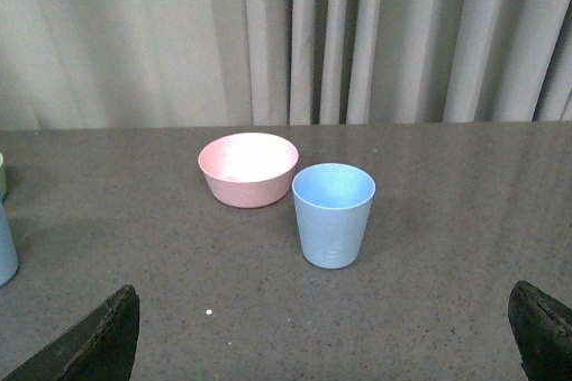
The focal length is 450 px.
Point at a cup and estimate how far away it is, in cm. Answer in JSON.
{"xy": [334, 194], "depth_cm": 45.5}
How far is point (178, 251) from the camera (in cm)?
46.5
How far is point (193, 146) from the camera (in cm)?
66.6
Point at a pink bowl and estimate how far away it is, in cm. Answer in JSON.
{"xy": [248, 168], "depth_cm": 59.7}
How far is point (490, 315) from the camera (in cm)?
38.8
